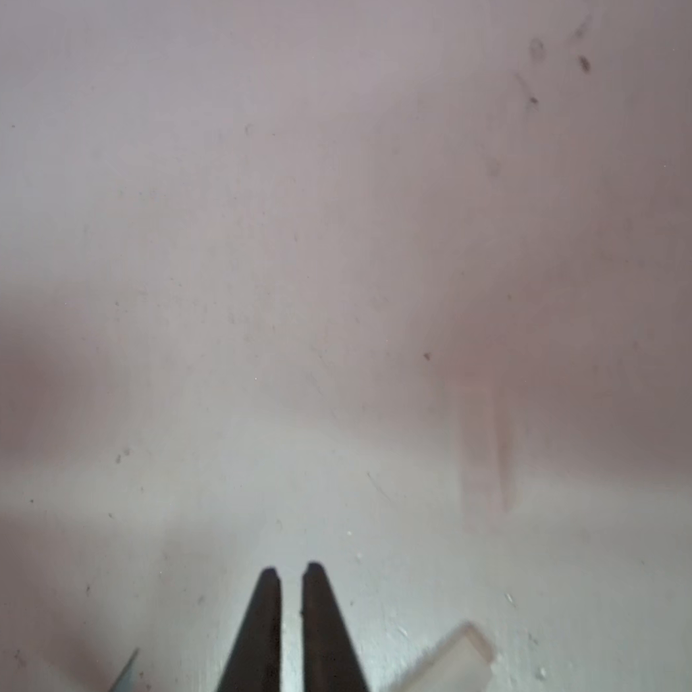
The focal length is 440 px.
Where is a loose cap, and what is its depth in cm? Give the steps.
Pixel: (446, 672)
Endpoints: (398, 678), (491, 678)
Size in the image = 491 - 398 = 93 px
Physical size ≈ 2.9 cm
Distance = focal length * physical size / size in the image = 440 * 2.9 / 93 = 13.7 cm
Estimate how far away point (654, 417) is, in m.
0.127
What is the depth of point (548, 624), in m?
0.133
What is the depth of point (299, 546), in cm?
16.1
